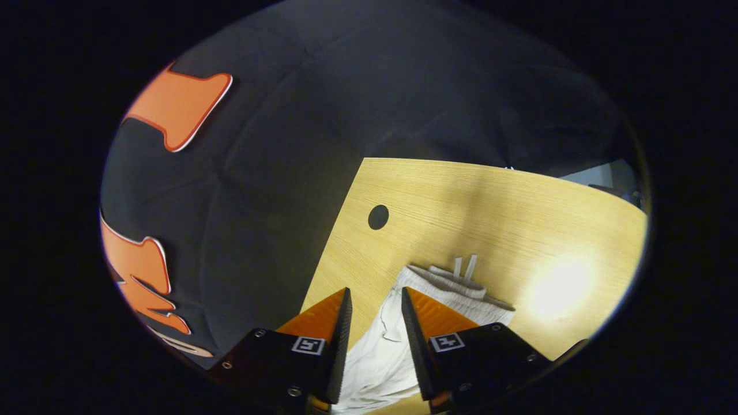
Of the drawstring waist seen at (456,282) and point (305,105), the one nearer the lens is the drawstring waist seen at (456,282).
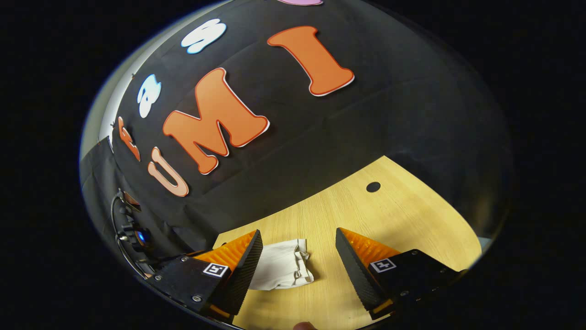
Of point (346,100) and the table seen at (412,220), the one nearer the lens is the table seen at (412,220).
